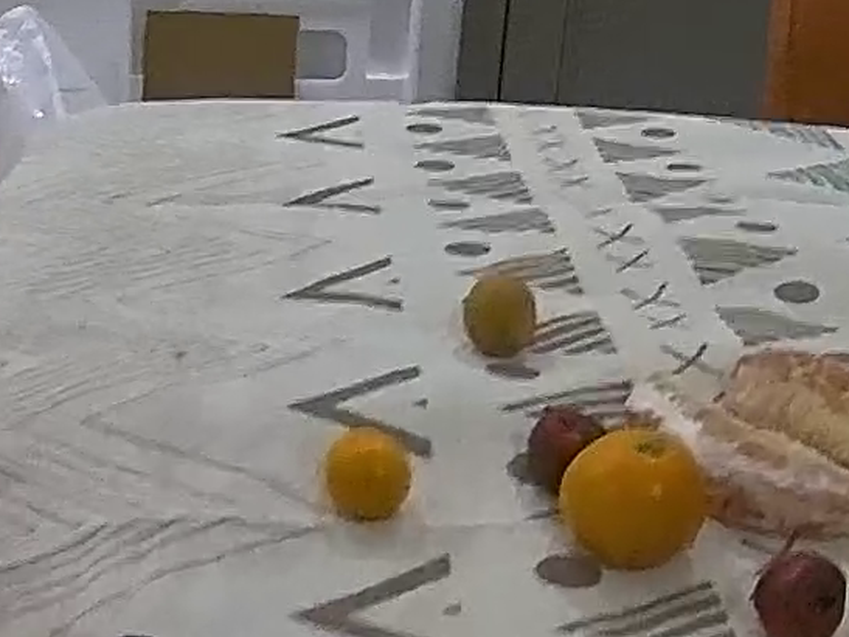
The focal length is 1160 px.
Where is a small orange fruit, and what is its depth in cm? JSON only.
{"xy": [629, 496], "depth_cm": 30.2}
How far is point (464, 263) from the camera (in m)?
0.447
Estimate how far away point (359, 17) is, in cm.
171.5
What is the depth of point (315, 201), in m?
0.487
